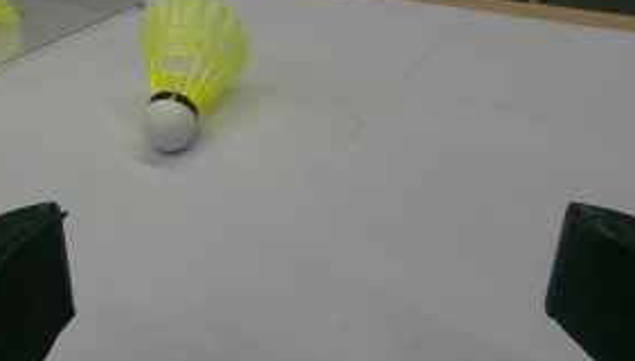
(1) What's the distance to the spot at pixel (10, 165) from the camera position? Report lengths in centimetres. No need to be exact. Say it as you would aloud.
Solution: Twenty-four centimetres.
(2) what is distance of the spot at pixel (138, 136) to the camera
Report lengths in centimetres. No need to be exact. Say it as you would aloud.
Solution: Twenty-six centimetres.
(3) The spot at pixel (478, 28) — depth? Report lengths in centimetres. No need to be exact. Say it as you would aloud.
Solution: Thirty-nine centimetres.
